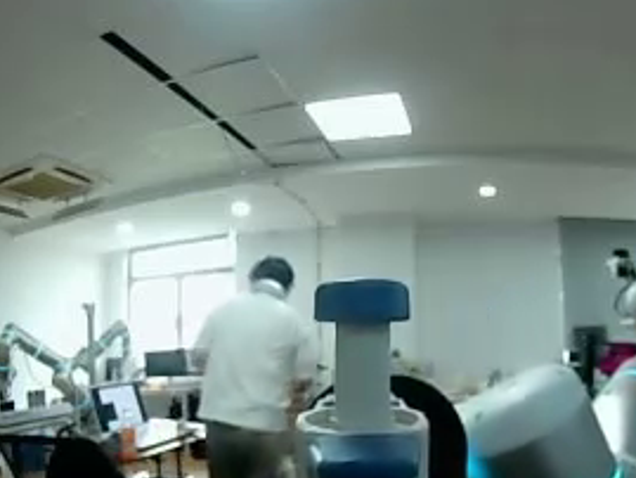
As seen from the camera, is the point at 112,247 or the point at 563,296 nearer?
the point at 563,296

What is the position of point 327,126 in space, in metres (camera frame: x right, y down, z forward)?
(0.053, -0.757, 3.306)

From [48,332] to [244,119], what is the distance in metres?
3.58

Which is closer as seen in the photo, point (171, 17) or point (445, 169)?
point (171, 17)

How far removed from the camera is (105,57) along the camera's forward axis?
7.657 feet

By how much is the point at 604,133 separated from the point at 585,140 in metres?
0.19

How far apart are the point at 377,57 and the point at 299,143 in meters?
1.25

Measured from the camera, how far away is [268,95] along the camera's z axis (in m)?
2.99

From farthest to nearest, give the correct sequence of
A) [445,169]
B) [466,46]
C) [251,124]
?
[445,169] > [251,124] > [466,46]

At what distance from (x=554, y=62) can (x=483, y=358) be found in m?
3.35

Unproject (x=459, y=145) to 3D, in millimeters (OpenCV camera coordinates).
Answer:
(1052, -754, 3725)

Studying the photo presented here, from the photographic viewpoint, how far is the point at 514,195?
14.807ft

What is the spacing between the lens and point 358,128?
335.5 centimetres

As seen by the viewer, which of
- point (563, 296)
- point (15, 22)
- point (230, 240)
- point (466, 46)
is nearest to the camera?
point (15, 22)

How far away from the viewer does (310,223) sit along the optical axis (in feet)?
18.24

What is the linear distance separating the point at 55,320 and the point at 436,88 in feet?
15.39

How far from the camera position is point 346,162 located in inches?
156.82

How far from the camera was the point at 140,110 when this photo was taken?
297.9 cm

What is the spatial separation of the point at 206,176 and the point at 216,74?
1.69 metres

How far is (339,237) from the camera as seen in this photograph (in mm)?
5496

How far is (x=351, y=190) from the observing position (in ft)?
15.07

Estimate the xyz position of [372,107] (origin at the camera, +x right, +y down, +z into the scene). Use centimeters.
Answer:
(31.7, -82.8, 304.9)
